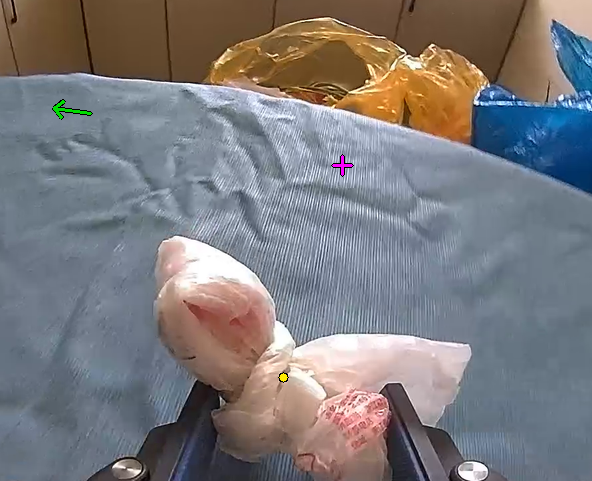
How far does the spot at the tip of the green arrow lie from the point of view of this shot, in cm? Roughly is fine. around 24 centimeters
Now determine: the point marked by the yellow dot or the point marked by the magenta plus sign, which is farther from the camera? the point marked by the magenta plus sign
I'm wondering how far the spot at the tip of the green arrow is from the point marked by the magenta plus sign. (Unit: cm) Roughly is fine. around 20 centimeters
